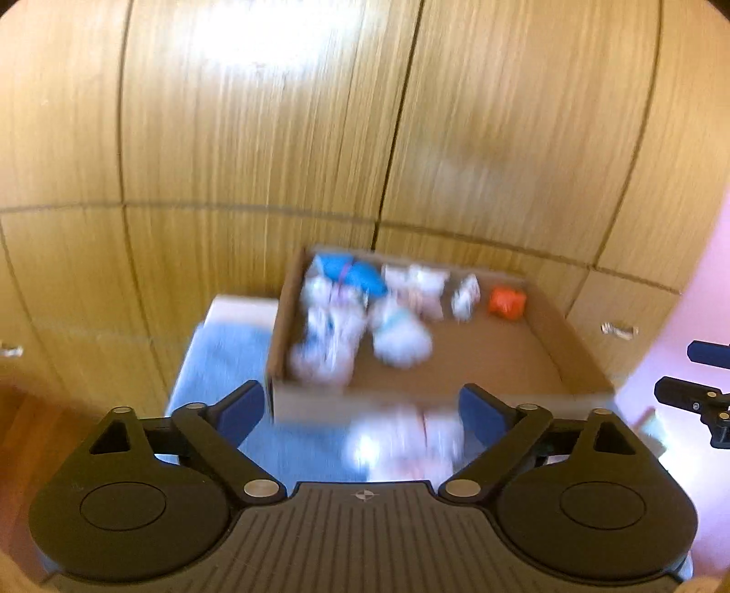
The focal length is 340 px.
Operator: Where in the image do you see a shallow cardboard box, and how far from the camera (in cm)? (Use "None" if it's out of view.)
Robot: (561, 351), 35 centimeters
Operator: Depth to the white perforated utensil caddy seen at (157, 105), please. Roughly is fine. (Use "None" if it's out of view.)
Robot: None
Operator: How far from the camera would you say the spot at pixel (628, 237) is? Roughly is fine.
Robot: around 41 centimeters
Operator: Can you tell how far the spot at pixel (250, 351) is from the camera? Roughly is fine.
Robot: around 30 centimeters
